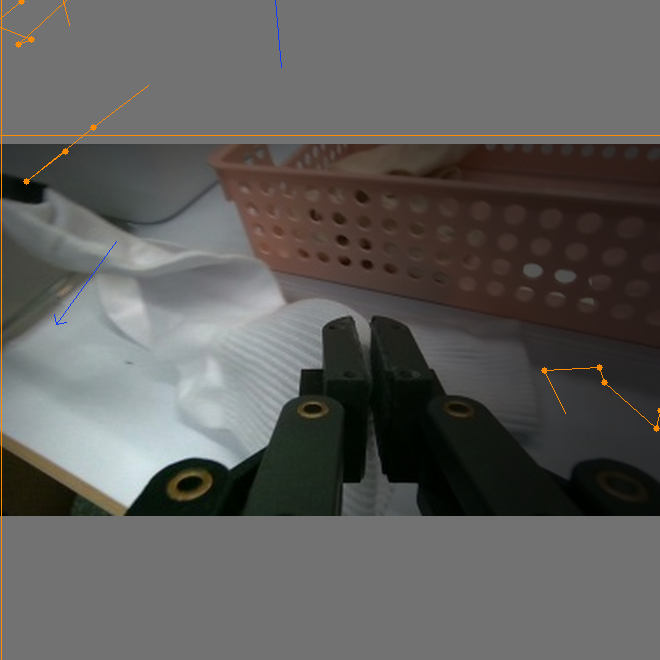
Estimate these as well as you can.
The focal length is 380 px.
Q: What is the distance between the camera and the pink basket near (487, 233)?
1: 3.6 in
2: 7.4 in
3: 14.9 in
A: 2: 7.4 in
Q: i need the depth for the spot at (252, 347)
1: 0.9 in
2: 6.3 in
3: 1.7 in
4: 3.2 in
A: 2: 6.3 in
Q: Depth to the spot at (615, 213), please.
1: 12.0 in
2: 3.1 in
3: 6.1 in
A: 3: 6.1 in
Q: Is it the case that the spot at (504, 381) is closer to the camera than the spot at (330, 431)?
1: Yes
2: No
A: 2: No
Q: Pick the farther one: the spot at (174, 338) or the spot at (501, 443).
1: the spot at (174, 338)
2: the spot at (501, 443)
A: 1: the spot at (174, 338)
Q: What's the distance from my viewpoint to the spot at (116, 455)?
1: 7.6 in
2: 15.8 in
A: 1: 7.6 in
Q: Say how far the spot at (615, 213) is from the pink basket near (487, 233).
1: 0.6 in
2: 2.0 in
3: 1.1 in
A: 2: 2.0 in
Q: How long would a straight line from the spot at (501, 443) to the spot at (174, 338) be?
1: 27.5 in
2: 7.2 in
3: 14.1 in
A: 2: 7.2 in
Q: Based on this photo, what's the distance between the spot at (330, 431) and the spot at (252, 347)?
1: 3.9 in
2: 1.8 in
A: 1: 3.9 in
